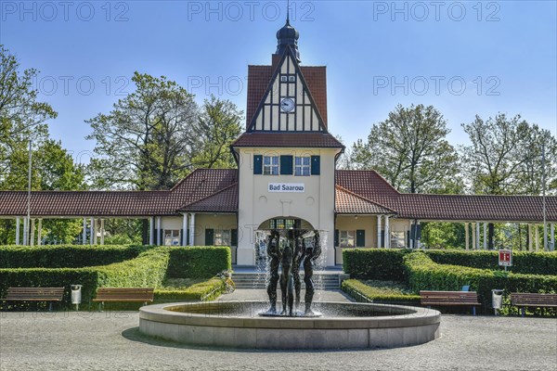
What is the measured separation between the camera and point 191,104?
163 ft

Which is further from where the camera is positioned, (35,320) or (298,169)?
(298,169)

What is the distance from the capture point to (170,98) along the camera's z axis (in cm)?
4869

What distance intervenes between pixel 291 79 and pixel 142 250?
40.5 feet

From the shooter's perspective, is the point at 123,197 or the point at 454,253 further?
the point at 123,197

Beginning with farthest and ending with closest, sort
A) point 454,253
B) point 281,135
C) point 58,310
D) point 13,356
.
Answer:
point 281,135, point 454,253, point 58,310, point 13,356

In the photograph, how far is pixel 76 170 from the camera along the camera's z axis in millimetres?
47719

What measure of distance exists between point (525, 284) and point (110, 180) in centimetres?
3446

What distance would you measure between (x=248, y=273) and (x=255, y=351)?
18149 millimetres

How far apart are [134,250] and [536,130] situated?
1304 inches

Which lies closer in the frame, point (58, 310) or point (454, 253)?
point (58, 310)

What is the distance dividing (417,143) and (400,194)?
37.5 feet

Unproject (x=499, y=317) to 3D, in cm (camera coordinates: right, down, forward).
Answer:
(595, 356, 1873)

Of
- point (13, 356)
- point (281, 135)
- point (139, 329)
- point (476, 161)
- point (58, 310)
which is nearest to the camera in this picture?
point (13, 356)

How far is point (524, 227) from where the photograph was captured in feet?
194

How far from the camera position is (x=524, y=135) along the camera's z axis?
5053 cm

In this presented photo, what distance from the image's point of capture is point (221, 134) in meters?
52.5

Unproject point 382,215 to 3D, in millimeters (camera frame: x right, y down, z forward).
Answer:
(5544, 1616, 37312)

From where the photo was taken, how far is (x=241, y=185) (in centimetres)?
3650

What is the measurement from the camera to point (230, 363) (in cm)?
1077

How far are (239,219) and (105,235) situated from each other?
3039 centimetres

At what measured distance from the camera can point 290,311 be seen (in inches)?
590

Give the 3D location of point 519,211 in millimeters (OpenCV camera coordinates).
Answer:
(13821, 1518, 39969)
